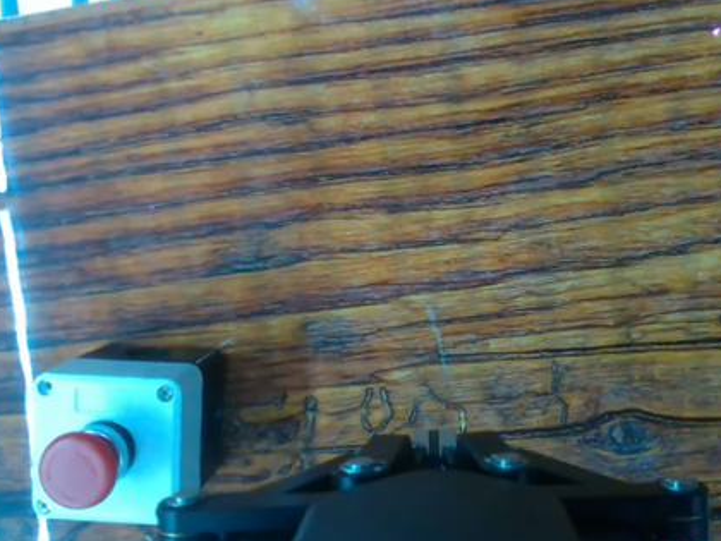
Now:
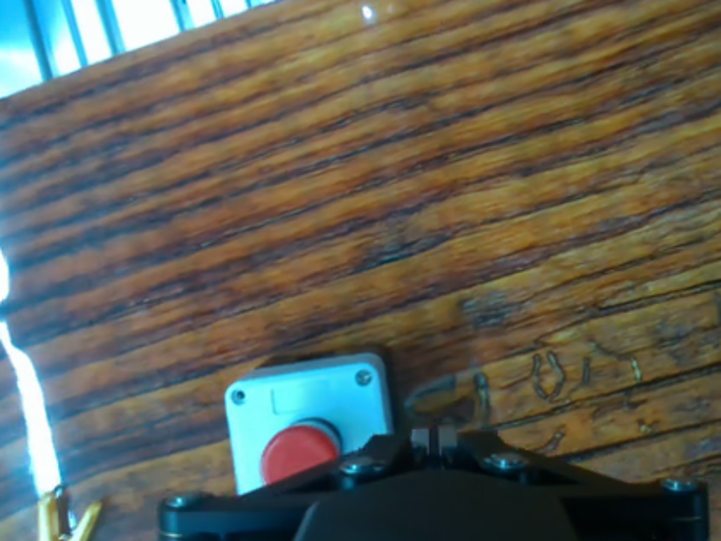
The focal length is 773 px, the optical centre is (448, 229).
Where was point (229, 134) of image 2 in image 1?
[104, 116]
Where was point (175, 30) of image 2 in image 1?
[69, 1]
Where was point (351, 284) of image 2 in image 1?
[200, 286]
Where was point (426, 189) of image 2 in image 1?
[291, 207]
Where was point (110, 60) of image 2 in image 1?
[2, 22]
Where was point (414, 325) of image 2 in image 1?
[256, 338]
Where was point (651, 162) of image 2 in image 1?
[516, 222]
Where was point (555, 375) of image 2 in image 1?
[383, 411]
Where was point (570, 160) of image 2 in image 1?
[438, 205]
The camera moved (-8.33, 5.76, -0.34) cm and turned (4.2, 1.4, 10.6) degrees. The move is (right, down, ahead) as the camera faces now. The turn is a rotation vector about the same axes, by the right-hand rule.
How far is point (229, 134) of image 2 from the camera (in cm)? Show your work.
Match in image 1: (104, 116)
Lens distortion: small
Corrected for the turn = (104, 116) rotated by (-4.2, -1.4, -10.6) degrees = (73, 239)
Shift in x = 73 - 229 = -156 px
Pixels from centre = 73 - 448 = -375 px
Depth = (focal length * move right - pixels from centre * move ahead) / shift = (773 * (-8.33) - (-375) * (-0.34)) / (-156) = (-6439.09 - 127.5) / (-156) = -6566.59 / (-156) = 42.1 cm
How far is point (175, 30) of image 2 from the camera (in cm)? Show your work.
Match in image 1: (69, 1)
Lens distortion: small
Corrected for the turn = (69, 1) rotated by (-4.2, -1.4, -10.6) degrees = (21, 133)
Shift in x = 21 - 175 = -154 px
Pixels from centre = 21 - 448 = -427 px
Depth = (focal length * move right - pixels from centre * move ahead) / shift = (773 * (-8.33) - (-427) * (-0.34)) / (-154) = (-6439.09 - 145.18) / (-154) = -6584.27 / (-154) = 42.8 cm
